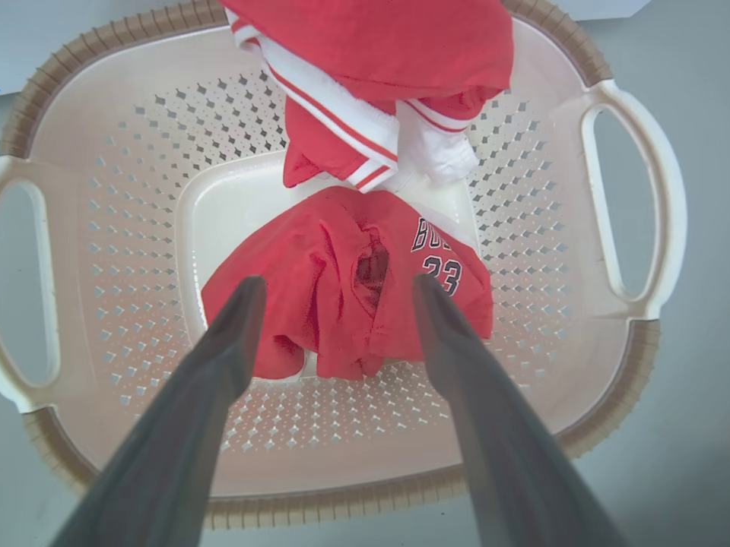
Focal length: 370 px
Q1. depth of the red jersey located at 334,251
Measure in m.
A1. Approximately 0.219 m

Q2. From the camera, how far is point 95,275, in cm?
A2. Approximately 21.3 cm

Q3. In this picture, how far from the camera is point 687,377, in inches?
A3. Approximately 13.8 in

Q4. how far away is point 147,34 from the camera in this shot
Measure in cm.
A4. Approximately 17.8 cm

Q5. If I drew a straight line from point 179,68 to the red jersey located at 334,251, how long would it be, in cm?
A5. Approximately 13.5 cm

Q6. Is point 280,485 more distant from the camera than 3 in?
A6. Yes

